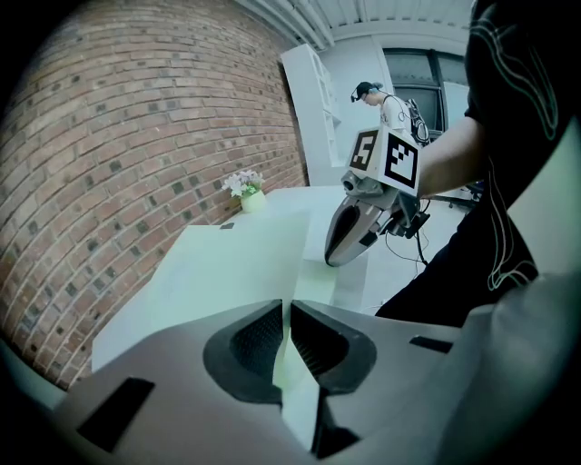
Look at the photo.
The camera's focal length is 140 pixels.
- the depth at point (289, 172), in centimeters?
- Depth: 114.3 centimeters.
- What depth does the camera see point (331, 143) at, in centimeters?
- Point (331, 143) sits about 115.8 centimeters away.
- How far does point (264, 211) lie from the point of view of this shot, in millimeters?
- Looks like 634 millimeters.
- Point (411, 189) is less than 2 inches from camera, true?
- no
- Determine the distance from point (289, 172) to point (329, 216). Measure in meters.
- Looks like 0.840 meters.
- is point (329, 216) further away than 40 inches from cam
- no
